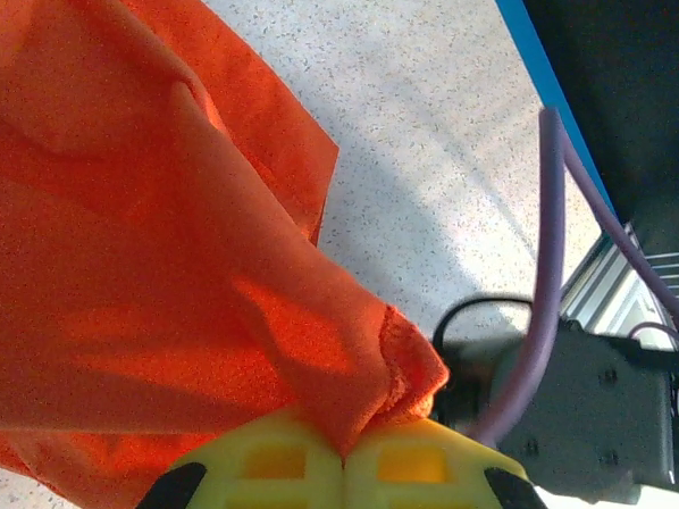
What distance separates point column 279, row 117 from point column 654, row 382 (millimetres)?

They're about 287 millimetres apart.

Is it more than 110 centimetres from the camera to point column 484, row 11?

nope

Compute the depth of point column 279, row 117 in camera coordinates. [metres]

That's 0.341 metres.

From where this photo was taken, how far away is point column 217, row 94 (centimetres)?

It's about 31.7 centimetres away.

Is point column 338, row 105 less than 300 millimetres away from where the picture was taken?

nope

